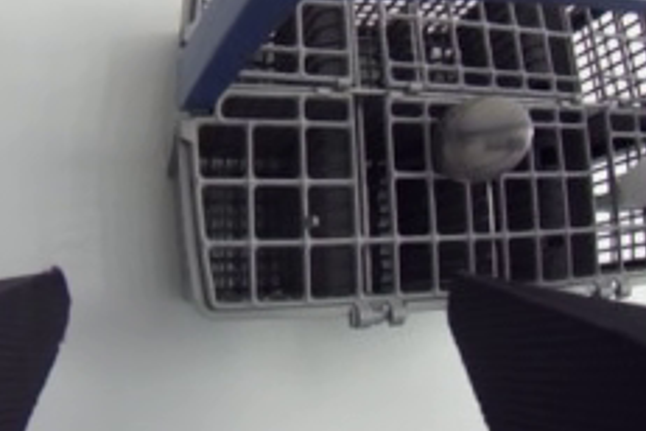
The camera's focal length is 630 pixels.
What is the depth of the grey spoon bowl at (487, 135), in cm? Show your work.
Actual span ≈ 2.8 cm
Opposite edges: (485, 96), (485, 180)
Span in the image = 180 - 96 = 84 px
Depth = focal length · actual span / span in the image = 630 · 2.8 / 84 = 21.0 cm
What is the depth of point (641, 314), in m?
0.07
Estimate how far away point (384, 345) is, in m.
0.31
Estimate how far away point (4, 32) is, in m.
0.32
